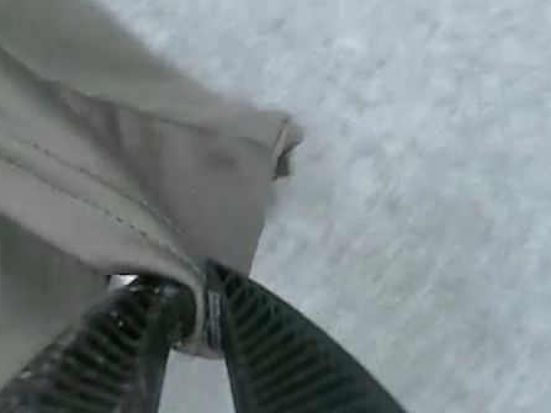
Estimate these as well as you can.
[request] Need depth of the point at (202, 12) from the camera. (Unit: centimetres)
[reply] I'd estimate 25.7 cm.
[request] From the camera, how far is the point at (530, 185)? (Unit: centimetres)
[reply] About 32.0 cm.
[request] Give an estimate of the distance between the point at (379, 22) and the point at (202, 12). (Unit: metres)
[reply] Approximately 0.091 m.
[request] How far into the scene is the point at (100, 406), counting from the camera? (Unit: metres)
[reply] 0.086 m or so.
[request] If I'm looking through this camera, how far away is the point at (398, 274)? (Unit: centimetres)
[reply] I'd say 29.7 cm.
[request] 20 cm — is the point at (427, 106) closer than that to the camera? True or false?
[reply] false
